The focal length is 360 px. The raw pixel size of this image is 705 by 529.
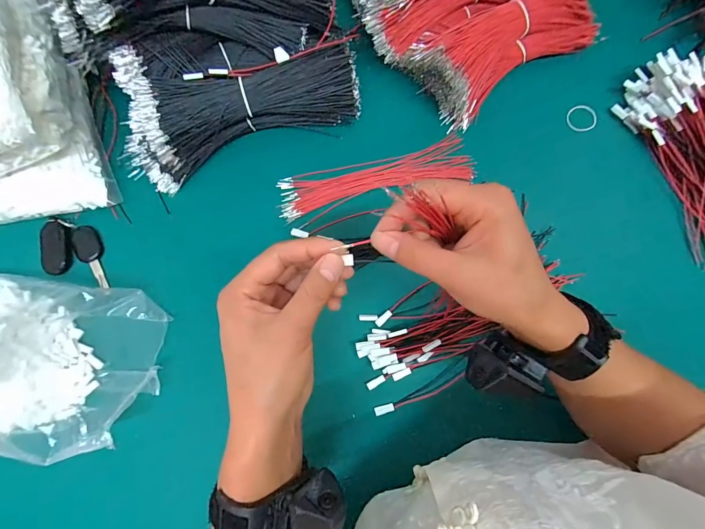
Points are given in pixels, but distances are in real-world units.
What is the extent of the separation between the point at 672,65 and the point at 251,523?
588 millimetres

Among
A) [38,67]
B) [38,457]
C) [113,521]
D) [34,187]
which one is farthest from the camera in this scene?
[113,521]

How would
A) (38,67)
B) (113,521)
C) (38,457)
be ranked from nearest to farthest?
(38,457) < (38,67) < (113,521)

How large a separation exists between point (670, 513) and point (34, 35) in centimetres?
60.2

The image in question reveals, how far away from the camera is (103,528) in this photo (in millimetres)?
820

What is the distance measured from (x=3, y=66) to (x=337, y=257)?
13.04 inches

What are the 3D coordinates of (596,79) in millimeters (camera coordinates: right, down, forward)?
(305, -230, 447)

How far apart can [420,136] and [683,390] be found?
0.348m

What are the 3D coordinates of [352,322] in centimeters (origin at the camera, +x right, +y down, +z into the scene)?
(0.0, 6.1, 37.8)

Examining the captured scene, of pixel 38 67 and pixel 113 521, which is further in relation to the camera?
pixel 113 521

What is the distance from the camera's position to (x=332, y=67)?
0.374 metres

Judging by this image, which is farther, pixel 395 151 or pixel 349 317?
pixel 395 151

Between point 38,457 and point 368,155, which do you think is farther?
point 368,155

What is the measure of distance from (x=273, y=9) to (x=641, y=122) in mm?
427

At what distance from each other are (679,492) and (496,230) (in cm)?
16.4

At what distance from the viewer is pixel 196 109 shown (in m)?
0.362

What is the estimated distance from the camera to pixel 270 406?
0.690 ft

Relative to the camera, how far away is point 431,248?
21.0 centimetres

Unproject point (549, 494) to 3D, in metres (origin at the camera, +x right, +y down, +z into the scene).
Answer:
(0.121, 0.141, 0.219)

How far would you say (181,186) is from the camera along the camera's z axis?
0.411m

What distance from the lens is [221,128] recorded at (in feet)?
1.240

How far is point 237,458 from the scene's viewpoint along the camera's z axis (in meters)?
0.221

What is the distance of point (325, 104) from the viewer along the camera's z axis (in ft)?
1.311
